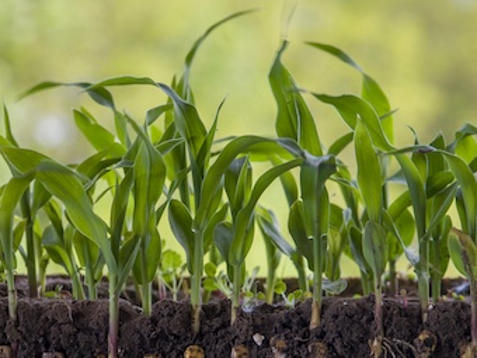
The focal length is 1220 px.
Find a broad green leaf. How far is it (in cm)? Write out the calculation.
Position in the image: (292, 108)
Edges: (277, 52), (313, 155)
Apparent size = √((313 - 277)² + (155 - 52)²) = 109 px
True size ≈ 3.7 cm
Distance from the camera = focal length × true size / apparent size = 1220 × 3.7 / 109 = 41.4 cm
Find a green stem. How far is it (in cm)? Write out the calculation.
Position in the image: (197, 278)
Edges: (195, 332), (198, 230)
Apparent size = √((198 - 195)² + (332 - 230)²) = 102 px
True size ≈ 3.3 cm
Distance from the camera = focal length × true size / apparent size = 1220 × 3.3 / 102 = 39.5 cm
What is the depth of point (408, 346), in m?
0.392
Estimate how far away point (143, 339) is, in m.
0.394
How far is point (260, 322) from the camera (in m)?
0.396
